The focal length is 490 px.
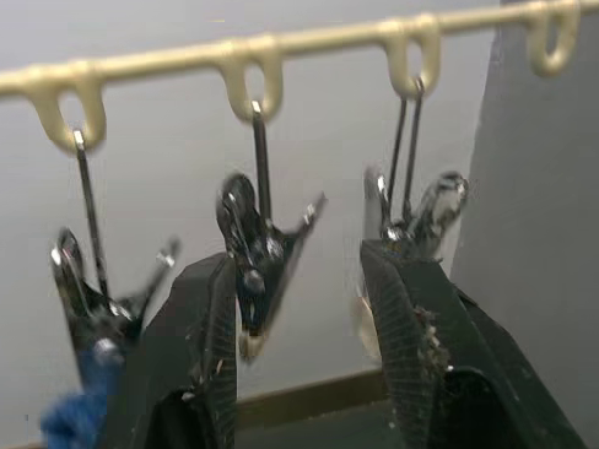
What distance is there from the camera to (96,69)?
0.160 meters

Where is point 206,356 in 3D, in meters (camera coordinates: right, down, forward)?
(-0.014, 0.020, 0.071)

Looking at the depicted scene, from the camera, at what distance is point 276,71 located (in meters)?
0.178

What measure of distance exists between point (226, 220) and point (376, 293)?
0.226 ft

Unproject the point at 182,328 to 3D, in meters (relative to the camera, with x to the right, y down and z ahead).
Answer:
(-0.019, 0.016, 0.075)

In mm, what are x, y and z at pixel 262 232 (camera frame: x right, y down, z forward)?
(-12, 2, 149)

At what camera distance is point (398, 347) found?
0.079 metres

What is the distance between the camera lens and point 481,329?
73 millimetres

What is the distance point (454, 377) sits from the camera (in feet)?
0.221

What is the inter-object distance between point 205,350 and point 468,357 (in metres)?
0.038

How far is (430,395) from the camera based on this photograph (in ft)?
0.226

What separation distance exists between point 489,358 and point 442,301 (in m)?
0.012

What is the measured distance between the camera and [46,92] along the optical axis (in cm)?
16.1

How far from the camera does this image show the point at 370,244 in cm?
10.8

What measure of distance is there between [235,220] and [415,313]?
8.3 cm

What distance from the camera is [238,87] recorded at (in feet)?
0.506
